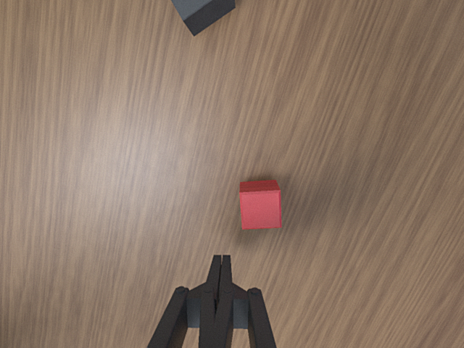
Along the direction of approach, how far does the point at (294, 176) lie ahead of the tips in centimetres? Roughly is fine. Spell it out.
three centimetres
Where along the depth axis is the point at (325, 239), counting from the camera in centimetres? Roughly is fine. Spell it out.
twenty centimetres
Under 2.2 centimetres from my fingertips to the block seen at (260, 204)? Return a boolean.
false
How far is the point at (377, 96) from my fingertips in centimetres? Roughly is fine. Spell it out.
sixteen centimetres
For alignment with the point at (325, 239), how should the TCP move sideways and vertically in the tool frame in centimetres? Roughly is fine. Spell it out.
right: eight centimetres and up: one centimetre
